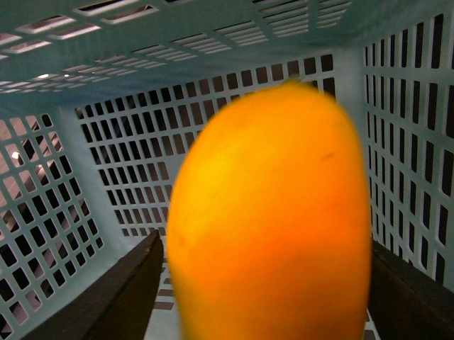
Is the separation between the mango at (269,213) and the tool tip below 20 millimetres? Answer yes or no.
No
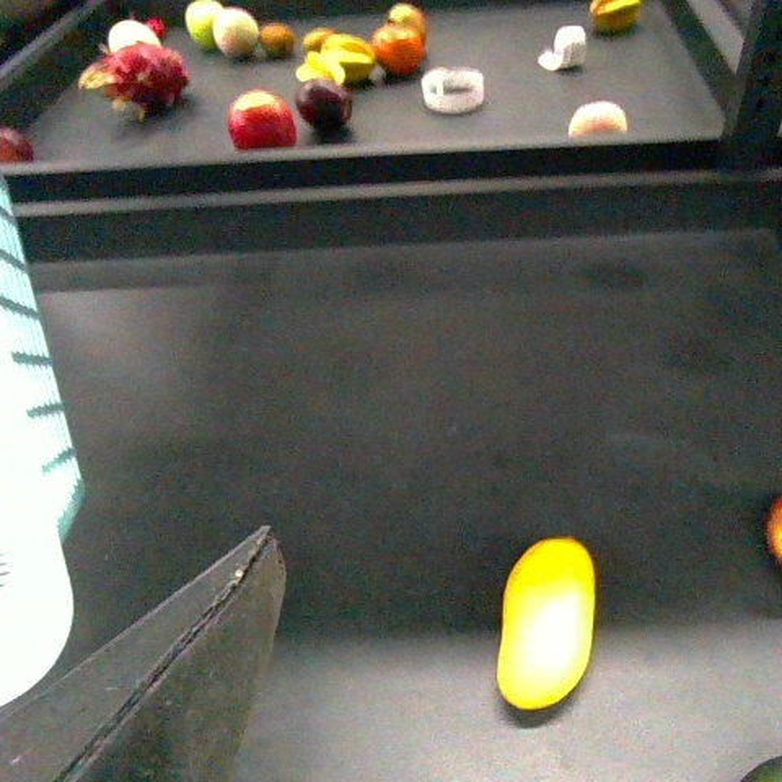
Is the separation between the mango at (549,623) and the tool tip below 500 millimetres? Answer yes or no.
Yes
